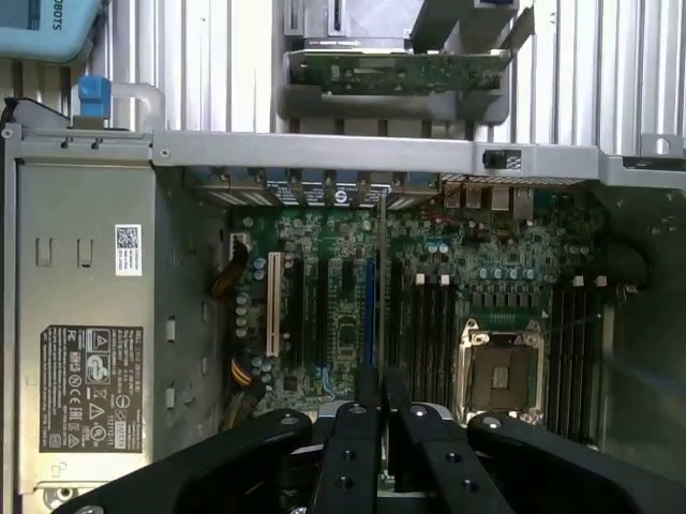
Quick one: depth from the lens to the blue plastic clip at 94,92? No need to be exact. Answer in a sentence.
Along the camera's viewing axis, the blue plastic clip at 94,92 is 0.21 m out.
